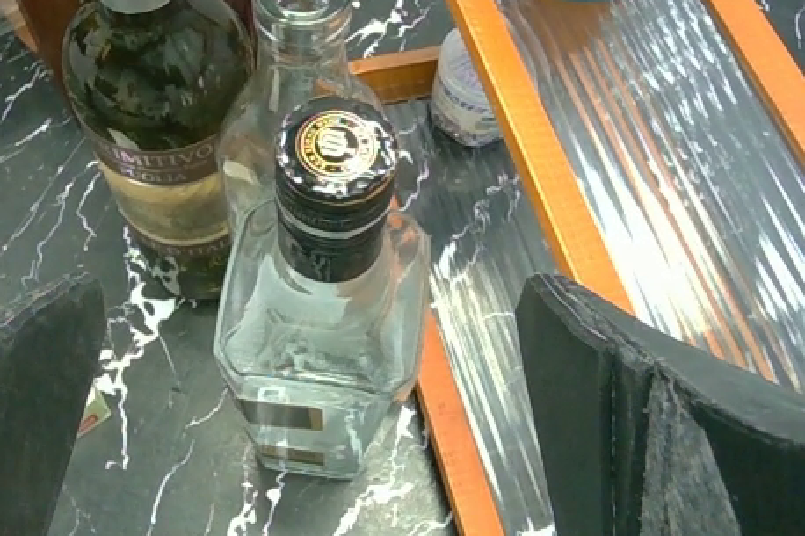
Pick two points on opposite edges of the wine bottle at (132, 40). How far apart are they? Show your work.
Physical size: about 6.6 cm
Edges: (64, 70), (224, 0)
Apparent size = sqrt((224 - 64)^2 + (70 - 0)^2) = 175 px
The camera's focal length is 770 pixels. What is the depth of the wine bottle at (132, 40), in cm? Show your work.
Depth = focal length * physical size / apparent size = 770 * 6.6 / 175 = 29.0 cm
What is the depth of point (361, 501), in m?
0.398
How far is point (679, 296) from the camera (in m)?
0.298
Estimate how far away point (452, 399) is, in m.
0.404
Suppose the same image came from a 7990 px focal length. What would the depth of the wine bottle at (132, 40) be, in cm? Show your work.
Depth = focal length * physical size / apparent size = 7990 * 6.6 / 175 = 301.3 cm
